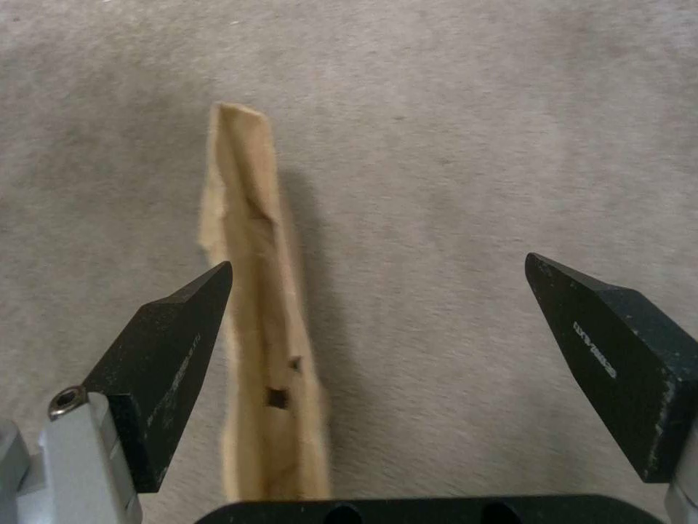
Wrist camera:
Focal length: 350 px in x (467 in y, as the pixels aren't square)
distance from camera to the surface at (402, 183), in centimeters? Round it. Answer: around 28 cm
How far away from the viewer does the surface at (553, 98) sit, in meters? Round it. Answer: around 0.32 m
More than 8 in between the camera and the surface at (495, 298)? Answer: yes
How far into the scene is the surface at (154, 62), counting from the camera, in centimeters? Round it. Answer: around 33 cm
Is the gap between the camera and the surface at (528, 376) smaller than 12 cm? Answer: no
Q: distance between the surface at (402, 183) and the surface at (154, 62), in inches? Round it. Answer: around 10 in
